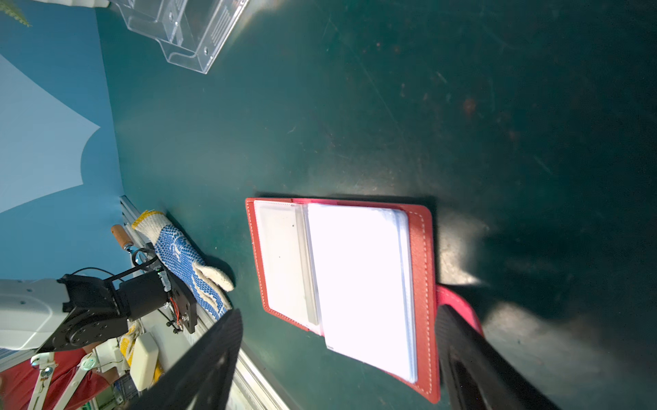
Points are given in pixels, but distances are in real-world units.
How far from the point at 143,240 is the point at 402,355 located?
0.59m

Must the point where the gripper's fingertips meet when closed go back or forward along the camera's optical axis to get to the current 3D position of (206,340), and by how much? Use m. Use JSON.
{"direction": "back", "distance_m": 0.018}

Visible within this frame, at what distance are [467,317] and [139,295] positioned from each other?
46.2 centimetres

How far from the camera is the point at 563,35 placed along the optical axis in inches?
3.07

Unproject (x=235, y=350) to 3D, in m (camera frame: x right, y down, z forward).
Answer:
(-0.038, 0.059, 0.094)

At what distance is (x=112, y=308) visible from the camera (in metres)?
0.34

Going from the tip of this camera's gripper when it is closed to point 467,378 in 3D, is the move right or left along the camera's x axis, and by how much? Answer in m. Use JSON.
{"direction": "right", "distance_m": 0.044}

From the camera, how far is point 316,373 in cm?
19.9

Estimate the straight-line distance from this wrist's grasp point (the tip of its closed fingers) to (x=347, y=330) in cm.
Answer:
6.9

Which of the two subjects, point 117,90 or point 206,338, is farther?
point 117,90

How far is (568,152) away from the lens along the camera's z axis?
0.08m

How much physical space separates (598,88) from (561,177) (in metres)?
0.03

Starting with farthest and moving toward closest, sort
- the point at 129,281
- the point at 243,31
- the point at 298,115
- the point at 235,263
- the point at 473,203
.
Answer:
the point at 129,281 > the point at 235,263 > the point at 243,31 > the point at 298,115 > the point at 473,203

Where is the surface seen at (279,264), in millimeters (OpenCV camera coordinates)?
(-40, 53, 190)

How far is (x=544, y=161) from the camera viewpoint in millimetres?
86

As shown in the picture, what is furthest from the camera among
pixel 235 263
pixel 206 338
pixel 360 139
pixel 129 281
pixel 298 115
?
pixel 129 281

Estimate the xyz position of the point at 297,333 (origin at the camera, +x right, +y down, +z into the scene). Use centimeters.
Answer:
(-2.7, 11.5, 20.6)

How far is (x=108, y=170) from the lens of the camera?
53.0 cm

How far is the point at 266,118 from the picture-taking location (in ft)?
0.59

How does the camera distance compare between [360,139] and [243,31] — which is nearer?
[360,139]

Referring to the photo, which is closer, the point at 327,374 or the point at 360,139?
the point at 360,139

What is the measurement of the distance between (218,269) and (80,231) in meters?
0.52

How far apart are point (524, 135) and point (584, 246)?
0.04 meters

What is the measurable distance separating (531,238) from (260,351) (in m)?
0.27

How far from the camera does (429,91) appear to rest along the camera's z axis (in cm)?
10.6

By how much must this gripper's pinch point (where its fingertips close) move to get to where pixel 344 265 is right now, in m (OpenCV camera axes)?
(0.005, -0.010, 0.052)

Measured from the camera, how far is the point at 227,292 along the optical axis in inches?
11.11
